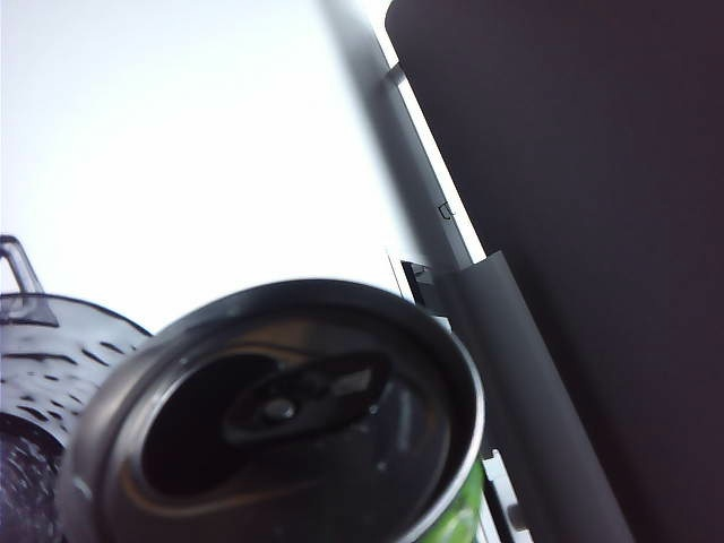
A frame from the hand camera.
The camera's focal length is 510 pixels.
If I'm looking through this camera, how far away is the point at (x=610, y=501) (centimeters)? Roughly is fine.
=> 40 centimeters
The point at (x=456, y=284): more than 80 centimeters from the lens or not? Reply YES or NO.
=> NO
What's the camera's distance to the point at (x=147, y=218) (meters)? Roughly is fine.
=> 0.29 meters
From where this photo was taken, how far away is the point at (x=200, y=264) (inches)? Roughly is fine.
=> 12 inches
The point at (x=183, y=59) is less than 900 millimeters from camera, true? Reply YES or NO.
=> YES
